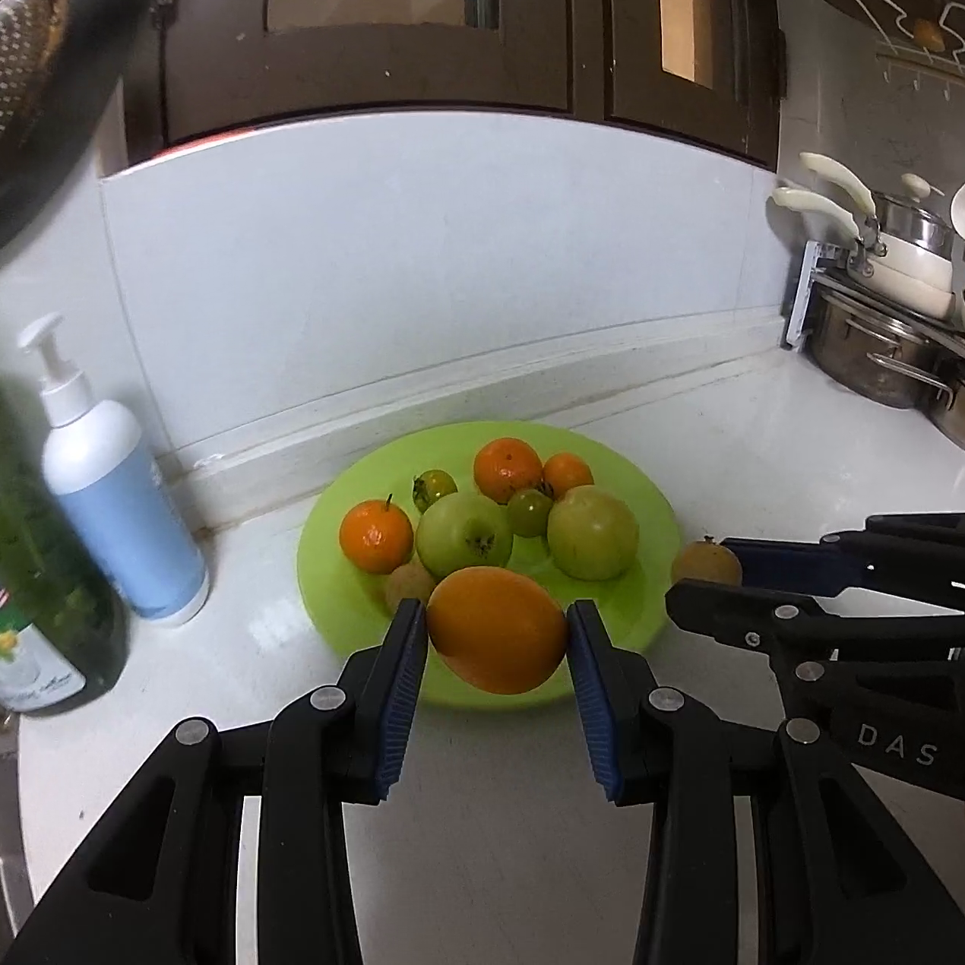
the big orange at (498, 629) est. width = 3.7cm.
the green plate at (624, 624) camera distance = 21.9cm.
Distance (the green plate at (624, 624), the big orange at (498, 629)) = 13.2cm.
